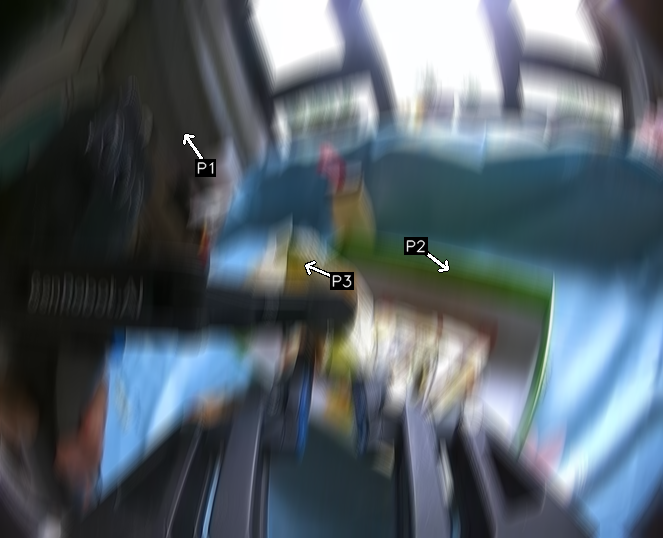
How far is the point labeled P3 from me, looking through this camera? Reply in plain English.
11.7 centimeters from the camera.
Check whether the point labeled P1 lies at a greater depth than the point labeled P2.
yes
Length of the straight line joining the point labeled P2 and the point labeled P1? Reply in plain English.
That's roughly 160.7 centimeters.
